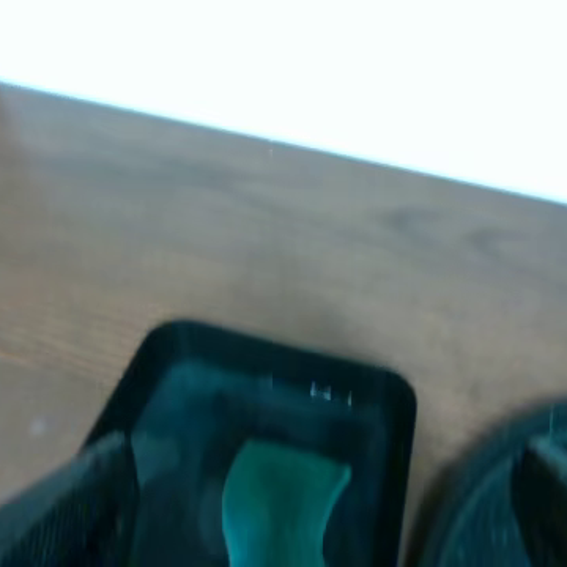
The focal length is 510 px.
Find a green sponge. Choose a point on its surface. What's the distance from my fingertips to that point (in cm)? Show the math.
Where the fingertips would meet: pixel (321, 465), depth ≈ 9.5 cm
Green sponge: pixel (285, 482), depth ≈ 29.8 cm
Forward = object depth - fingertip depth = 29.8 - 9.5 = 20.3 cm
Right of the fingertips ≈ -2.3 cm
Down from the fingertips ≈ 8.2 cm
Straight-line distance = √(forward² + right² + down²) = √(20.3² + (-2.3)² + 8.2²) = 22.0 cm
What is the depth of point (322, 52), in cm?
50.4
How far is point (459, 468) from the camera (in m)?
0.345
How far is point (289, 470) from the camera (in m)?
0.302
